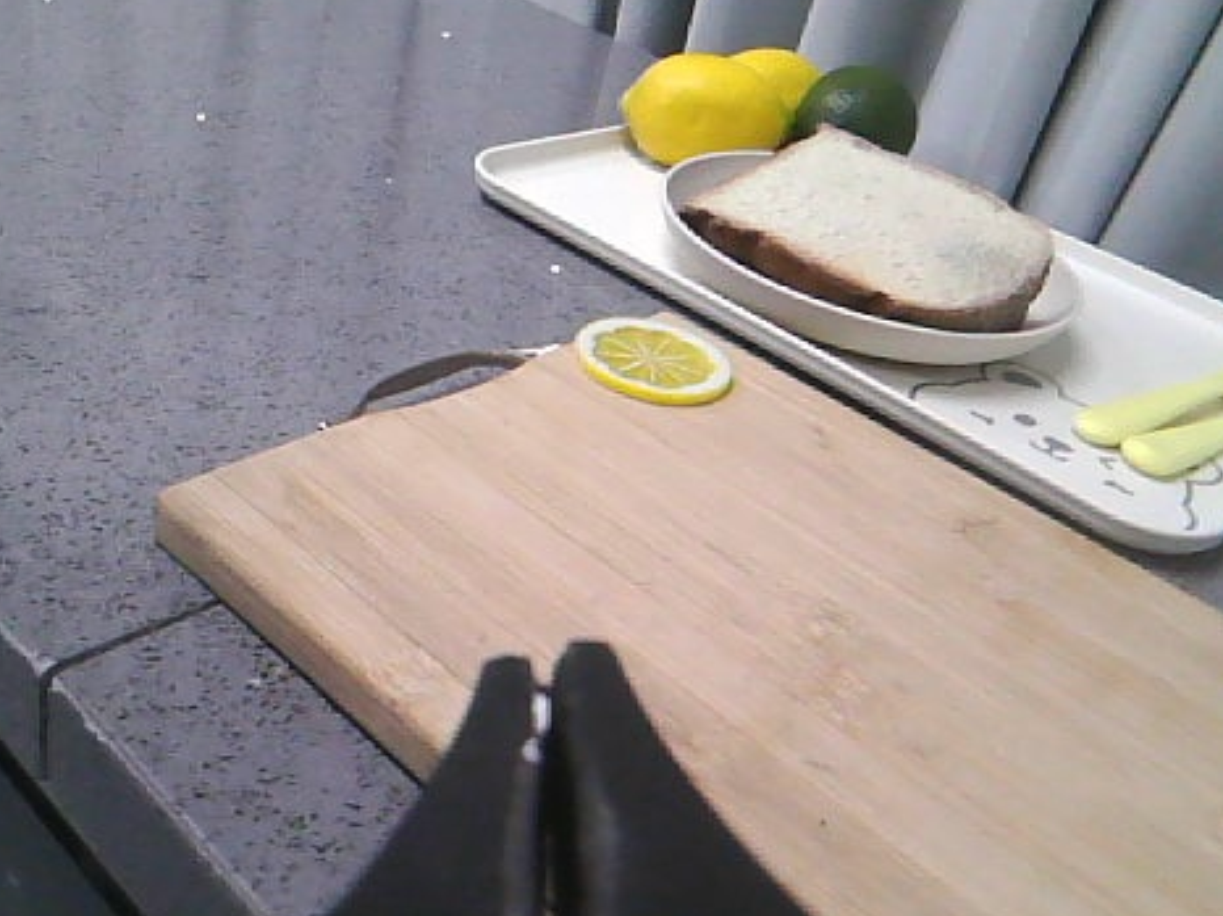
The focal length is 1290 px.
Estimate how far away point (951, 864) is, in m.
0.294
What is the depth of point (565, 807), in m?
0.088
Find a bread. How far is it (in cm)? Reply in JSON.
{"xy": [835, 216], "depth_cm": 56.7}
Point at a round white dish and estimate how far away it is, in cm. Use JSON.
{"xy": [812, 318], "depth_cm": 53.0}
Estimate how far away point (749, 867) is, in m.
0.078
